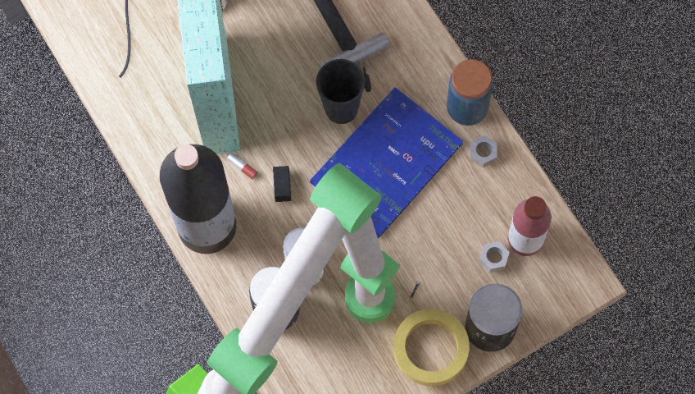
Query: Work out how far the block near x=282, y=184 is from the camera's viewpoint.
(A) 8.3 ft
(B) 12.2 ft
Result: (A)
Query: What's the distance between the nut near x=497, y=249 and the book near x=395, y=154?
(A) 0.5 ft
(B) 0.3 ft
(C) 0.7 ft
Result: (C)
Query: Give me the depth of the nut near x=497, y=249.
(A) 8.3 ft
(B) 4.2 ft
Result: (A)
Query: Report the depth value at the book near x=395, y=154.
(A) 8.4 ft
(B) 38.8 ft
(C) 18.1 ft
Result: (A)
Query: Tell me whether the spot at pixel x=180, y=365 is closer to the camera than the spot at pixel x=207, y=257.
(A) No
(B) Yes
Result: (A)
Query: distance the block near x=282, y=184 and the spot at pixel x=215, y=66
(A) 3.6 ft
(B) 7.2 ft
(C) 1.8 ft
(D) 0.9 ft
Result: (D)
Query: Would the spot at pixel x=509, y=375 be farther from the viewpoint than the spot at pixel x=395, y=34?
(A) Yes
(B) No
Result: (A)
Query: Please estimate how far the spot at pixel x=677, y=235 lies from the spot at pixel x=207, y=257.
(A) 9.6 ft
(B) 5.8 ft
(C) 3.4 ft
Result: (C)
